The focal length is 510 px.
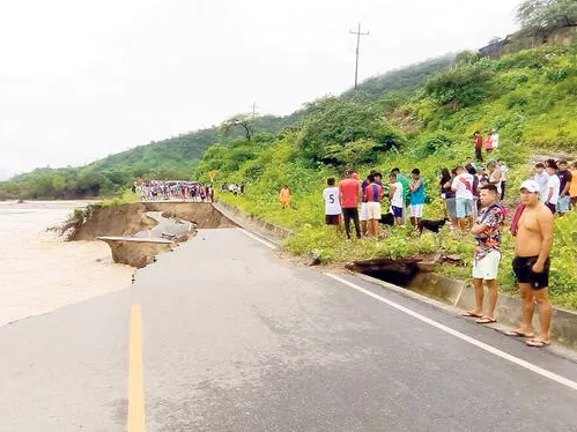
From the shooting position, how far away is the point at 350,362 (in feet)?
16.3

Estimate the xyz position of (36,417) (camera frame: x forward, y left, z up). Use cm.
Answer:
(363, 184, -148)

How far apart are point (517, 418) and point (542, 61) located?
35.8 metres

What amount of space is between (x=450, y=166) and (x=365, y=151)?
7.51m

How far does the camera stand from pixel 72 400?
13.0 ft

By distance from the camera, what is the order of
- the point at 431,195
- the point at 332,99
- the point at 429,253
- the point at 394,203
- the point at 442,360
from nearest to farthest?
the point at 442,360 → the point at 429,253 → the point at 394,203 → the point at 431,195 → the point at 332,99

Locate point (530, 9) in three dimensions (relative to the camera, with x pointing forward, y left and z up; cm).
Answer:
(3562, -1641, 1406)

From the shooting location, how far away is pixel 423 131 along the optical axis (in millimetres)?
33454

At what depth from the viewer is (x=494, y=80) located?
33.4m

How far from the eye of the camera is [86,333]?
592cm

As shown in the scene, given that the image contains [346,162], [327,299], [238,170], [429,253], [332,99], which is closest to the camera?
[327,299]

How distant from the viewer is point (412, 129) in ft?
115

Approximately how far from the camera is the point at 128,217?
33.2 m

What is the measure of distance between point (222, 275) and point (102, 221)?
25106mm

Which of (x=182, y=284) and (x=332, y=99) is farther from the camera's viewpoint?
(x=332, y=99)

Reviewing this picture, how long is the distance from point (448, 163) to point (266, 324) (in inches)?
741

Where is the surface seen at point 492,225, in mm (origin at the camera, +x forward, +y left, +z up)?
(6561, -2555, -123)

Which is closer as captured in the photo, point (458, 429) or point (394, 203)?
point (458, 429)

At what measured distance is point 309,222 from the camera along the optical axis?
16.7 meters

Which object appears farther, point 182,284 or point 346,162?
point 346,162

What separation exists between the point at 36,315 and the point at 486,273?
6.08 meters

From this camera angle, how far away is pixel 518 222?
6.12 meters

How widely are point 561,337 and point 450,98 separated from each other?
3070 cm
